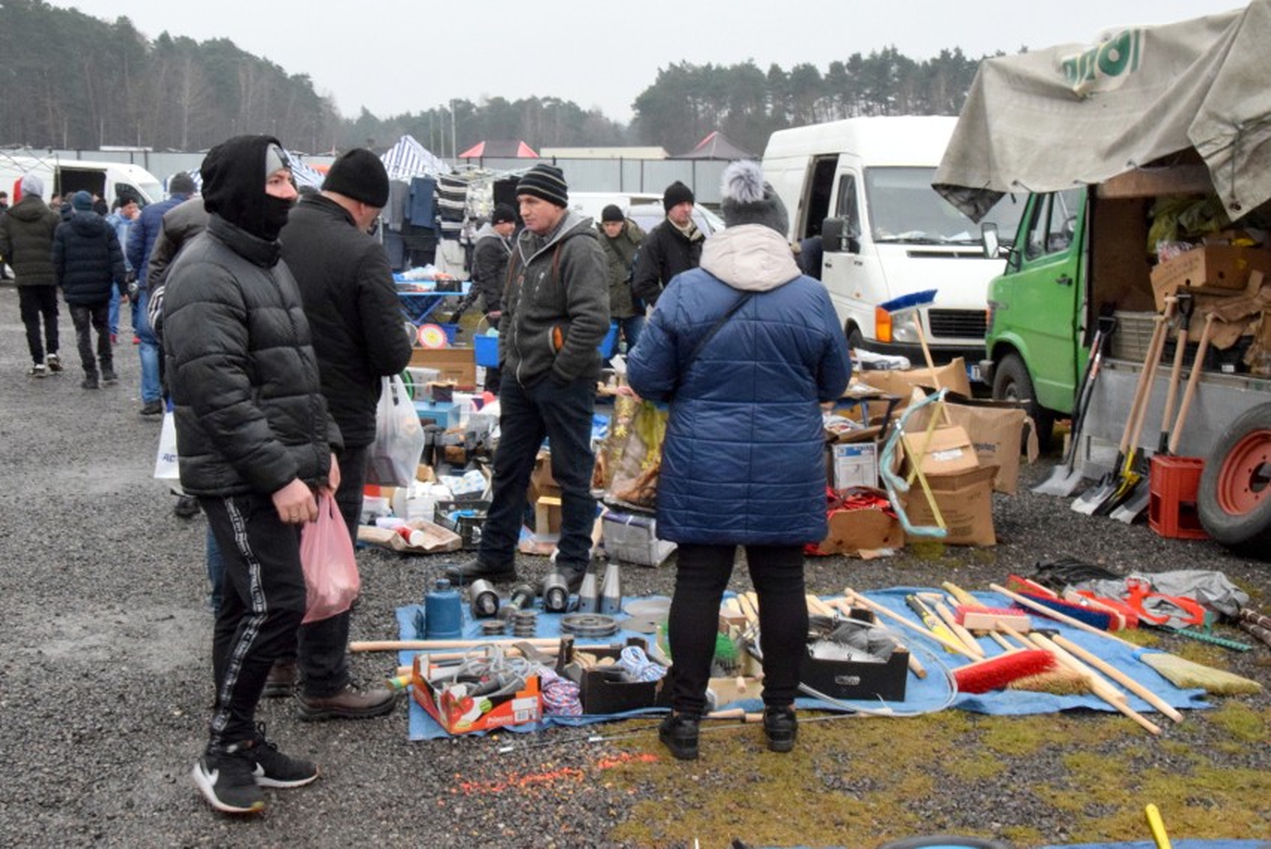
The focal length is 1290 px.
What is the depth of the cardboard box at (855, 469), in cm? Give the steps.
Edges: (855, 443), (855, 488)
Real size ≈ 27.1 cm
Size in the image = 488 - 443 = 45 px
Distance from the camera = focal length * real size / size in the image = 1290 * 27.1 / 45 = 776.9 cm
